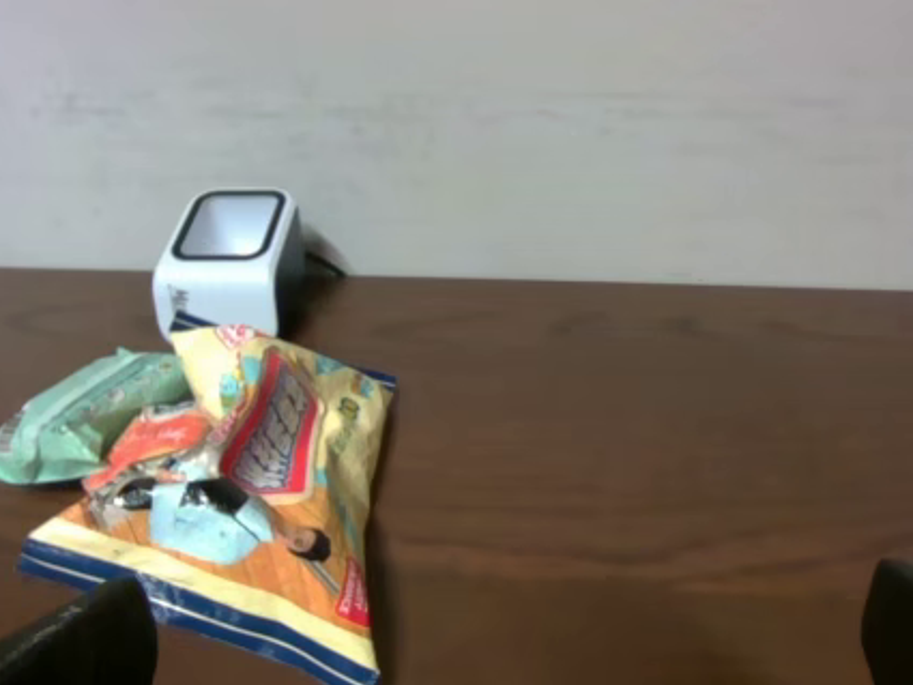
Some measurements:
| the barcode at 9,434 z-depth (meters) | 0.36 |
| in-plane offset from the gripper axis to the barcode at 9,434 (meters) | left by 0.25; down by 0.10 |
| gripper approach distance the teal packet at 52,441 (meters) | 0.23 |
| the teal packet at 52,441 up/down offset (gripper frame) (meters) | down by 0.10 |
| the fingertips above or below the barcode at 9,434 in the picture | below |
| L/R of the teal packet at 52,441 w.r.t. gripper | left |
